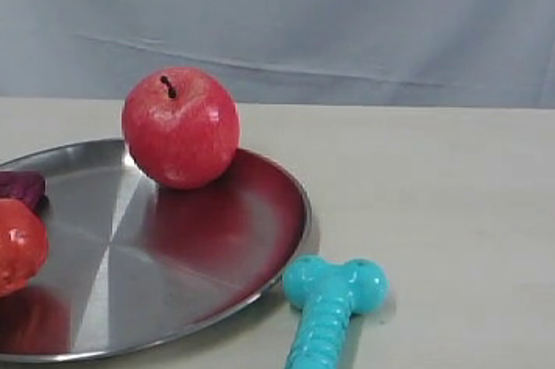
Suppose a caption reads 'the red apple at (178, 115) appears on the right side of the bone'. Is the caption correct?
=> no
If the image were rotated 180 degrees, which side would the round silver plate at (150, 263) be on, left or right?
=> right
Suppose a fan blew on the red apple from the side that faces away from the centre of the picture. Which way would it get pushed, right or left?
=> right
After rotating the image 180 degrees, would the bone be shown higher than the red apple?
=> yes
